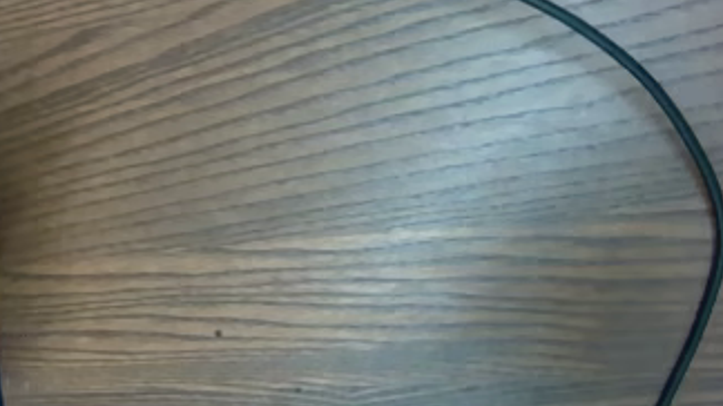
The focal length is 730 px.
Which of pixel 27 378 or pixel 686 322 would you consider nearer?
pixel 686 322

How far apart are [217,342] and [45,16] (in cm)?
19.4

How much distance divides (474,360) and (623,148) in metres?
0.113

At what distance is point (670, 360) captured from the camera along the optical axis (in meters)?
0.312

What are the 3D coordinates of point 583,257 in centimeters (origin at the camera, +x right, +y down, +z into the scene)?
(9.5, 2.4, 31.8)

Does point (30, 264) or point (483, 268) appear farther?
point (30, 264)

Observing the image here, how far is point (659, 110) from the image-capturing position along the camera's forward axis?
309 millimetres

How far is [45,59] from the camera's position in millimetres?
377

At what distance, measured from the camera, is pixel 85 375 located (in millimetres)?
380

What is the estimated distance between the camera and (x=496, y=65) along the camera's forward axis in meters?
0.323

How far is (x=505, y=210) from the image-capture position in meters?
0.325

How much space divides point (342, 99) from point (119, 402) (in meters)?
0.200

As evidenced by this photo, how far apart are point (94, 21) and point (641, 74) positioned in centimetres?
26.3

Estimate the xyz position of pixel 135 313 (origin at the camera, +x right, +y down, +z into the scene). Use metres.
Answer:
(-0.119, 0.058, 0.371)

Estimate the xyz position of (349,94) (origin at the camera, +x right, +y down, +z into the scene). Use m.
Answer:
(-0.006, -0.050, 0.339)

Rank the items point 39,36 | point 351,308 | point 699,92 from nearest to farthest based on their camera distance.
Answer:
1. point 699,92
2. point 351,308
3. point 39,36

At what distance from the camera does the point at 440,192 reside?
33.1 cm

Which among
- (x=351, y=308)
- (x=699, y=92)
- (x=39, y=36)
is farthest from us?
(x=39, y=36)

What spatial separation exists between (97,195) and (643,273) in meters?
0.267

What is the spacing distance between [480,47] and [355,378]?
16.3 cm

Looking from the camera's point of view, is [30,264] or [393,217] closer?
[393,217]

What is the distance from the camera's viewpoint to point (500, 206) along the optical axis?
0.325 meters

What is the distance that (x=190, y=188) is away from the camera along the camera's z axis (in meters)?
0.360
